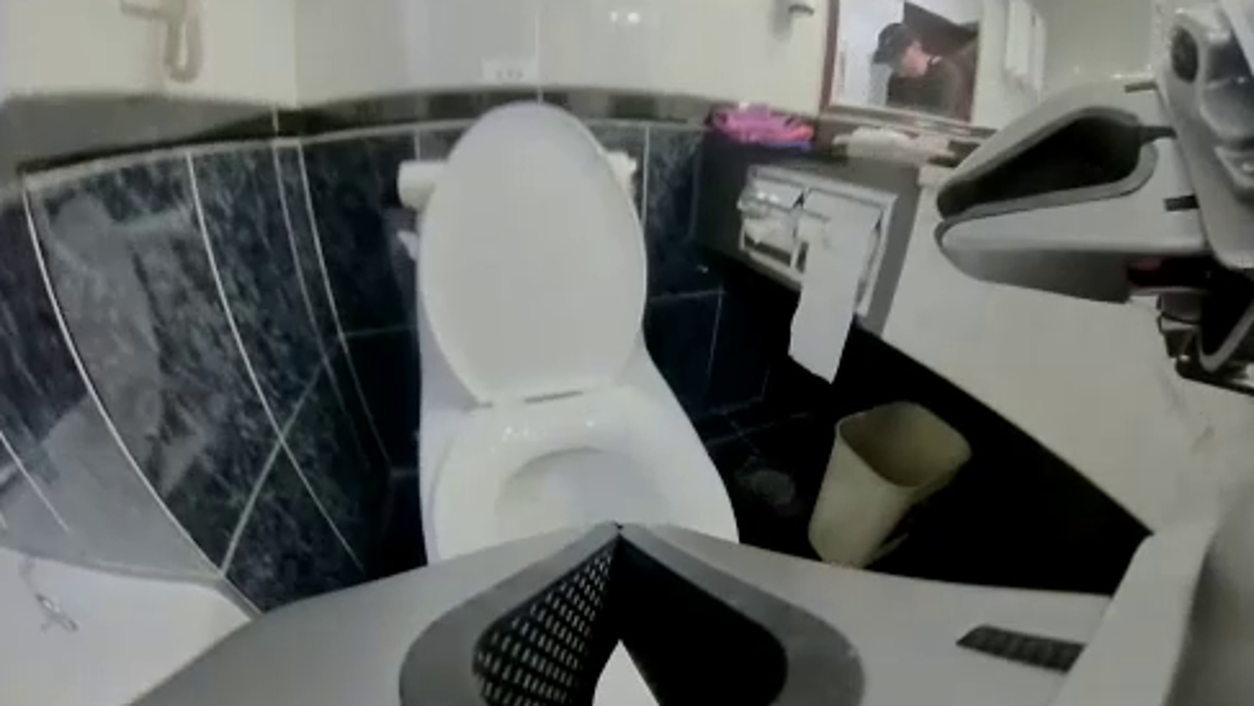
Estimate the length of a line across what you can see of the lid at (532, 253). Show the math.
Actual span ≈ 35.1 cm
Edges: (421, 253), (645, 253)
Apparent span = 645 - 421 = 224 px
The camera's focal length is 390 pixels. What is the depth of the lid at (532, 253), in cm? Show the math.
Depth = focal length * actual span / apparent span = 390 * 35.1 / 224 = 61.1 cm
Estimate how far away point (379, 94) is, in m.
0.589
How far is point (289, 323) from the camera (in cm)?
53.5
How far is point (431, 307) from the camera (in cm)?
55.2
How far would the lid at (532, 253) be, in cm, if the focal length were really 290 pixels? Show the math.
Depth = focal length * actual span / apparent span = 290 * 35.1 / 224 = 45.4 cm
